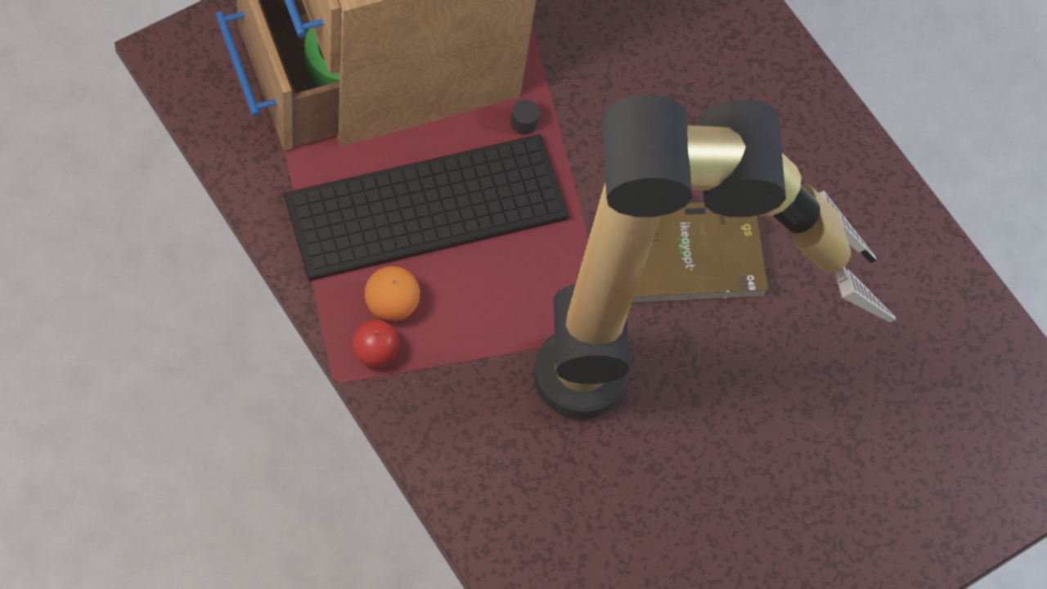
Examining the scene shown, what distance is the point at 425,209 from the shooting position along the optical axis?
3.052 m

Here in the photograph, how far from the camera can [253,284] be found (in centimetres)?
393.8

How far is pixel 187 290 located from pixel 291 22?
0.880 metres

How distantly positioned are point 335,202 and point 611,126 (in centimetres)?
70.5

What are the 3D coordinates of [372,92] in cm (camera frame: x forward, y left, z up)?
(299.8, 19.7, 26.3)

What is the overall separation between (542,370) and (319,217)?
1.197 feet

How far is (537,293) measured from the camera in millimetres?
3033

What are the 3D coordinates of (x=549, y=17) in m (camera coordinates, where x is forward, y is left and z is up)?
(3.216, -0.036, 0.387)

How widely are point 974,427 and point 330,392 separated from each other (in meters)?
1.255

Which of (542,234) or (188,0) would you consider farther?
(188,0)

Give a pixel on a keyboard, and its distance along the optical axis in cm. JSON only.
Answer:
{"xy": [424, 207], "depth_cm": 305.3}

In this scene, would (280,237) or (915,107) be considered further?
(915,107)

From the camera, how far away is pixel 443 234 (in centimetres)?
303.9

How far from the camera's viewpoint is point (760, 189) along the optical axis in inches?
98.43

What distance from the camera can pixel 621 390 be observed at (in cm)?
294.8

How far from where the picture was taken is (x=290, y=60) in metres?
3.138

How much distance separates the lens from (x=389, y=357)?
9.636ft

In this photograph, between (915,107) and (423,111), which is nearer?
(423,111)
